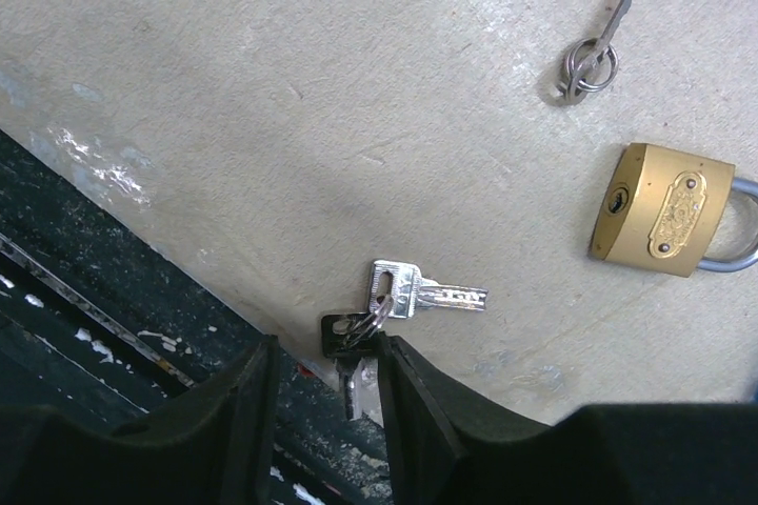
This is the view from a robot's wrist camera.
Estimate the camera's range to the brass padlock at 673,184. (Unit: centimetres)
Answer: 13.4 cm
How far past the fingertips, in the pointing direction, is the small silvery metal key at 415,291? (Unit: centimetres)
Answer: 1.1 cm
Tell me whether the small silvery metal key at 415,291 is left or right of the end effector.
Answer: right
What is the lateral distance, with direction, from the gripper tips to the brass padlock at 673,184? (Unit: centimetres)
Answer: 10.2 cm to the right
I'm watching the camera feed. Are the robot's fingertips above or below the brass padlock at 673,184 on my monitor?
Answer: below
